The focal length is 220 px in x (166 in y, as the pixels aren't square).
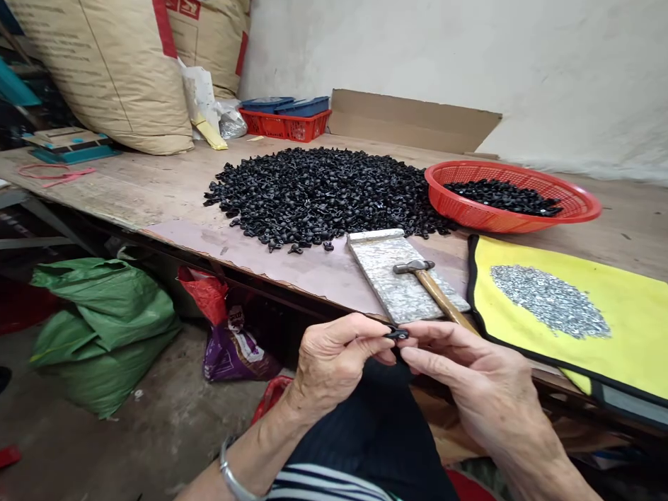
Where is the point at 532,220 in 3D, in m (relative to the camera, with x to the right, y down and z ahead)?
(0.332, -0.068, 0.418)

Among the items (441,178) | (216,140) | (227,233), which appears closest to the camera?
(227,233)

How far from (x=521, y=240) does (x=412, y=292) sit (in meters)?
0.340

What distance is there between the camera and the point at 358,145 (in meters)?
0.878

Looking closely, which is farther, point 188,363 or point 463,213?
point 188,363

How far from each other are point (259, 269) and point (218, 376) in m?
0.667

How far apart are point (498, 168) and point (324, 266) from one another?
555 mm

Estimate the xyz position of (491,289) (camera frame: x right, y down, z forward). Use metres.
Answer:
(0.237, 0.077, 0.370)

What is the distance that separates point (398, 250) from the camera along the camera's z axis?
41.0 cm

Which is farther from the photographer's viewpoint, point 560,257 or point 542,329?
point 560,257

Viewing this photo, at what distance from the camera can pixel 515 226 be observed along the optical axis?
42.9 cm

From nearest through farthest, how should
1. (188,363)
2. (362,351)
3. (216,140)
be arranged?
(362,351) < (216,140) < (188,363)

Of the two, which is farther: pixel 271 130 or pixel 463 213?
pixel 271 130

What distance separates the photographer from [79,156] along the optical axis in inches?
22.61

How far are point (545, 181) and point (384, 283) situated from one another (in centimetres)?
52.5

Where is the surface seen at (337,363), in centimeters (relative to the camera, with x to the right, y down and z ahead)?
(0.2, 12.2, 18.7)

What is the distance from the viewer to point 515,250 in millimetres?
452

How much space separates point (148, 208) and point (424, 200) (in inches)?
24.61

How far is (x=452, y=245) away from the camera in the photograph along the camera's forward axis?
46.1 centimetres

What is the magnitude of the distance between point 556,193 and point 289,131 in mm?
844

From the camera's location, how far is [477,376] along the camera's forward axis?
0.570ft

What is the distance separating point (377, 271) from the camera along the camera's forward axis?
36.3 centimetres

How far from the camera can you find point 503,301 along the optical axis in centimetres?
35.4
